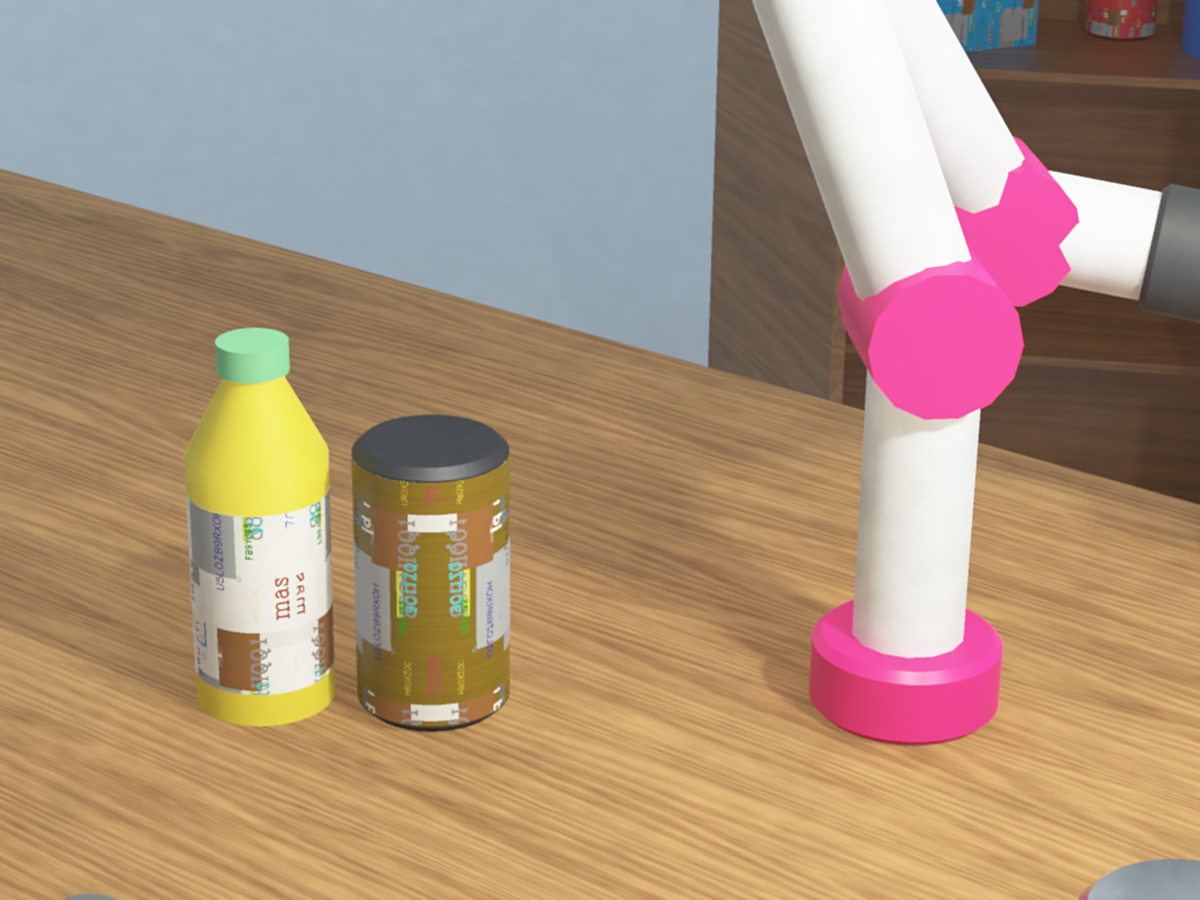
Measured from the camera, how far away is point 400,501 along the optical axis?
1.078m

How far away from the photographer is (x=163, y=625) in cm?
121.1

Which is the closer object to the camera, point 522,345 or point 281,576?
point 281,576

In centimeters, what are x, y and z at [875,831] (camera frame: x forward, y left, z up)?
(105.2, -11.0, -15.2)

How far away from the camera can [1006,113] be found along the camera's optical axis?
9.594ft

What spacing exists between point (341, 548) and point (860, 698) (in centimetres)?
30.1

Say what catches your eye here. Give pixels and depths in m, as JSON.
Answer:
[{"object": "can", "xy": [432, 571], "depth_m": 1.089}]

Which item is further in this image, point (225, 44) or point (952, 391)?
point (225, 44)

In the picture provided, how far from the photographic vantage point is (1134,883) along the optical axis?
0.954 meters

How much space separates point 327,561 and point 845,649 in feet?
0.731

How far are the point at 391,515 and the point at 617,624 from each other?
173 mm

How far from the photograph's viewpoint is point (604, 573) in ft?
4.161

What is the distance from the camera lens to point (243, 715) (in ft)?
3.687

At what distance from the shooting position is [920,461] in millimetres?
1080

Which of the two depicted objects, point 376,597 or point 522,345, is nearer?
point 376,597

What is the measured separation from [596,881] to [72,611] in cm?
33.2

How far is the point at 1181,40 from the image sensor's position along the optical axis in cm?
279.5

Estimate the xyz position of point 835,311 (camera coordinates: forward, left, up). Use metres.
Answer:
(2.501, -0.223, 0.131)
